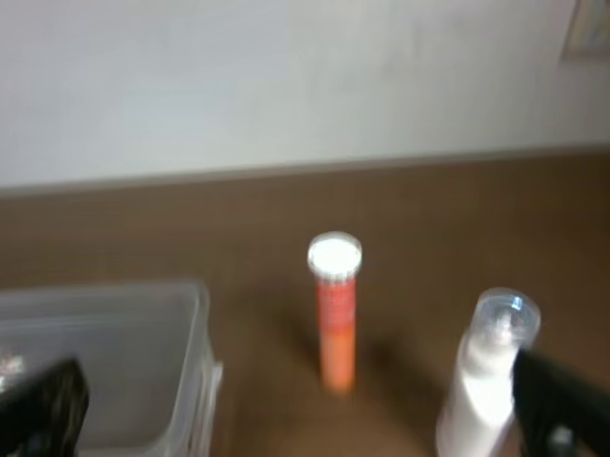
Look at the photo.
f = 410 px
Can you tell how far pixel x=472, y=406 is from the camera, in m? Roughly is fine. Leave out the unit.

0.23

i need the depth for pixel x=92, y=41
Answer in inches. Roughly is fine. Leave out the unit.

21

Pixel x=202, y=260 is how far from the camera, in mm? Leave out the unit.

473

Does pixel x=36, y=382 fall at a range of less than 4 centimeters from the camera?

no

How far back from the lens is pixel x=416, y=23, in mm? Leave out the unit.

515

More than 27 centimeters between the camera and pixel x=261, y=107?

yes

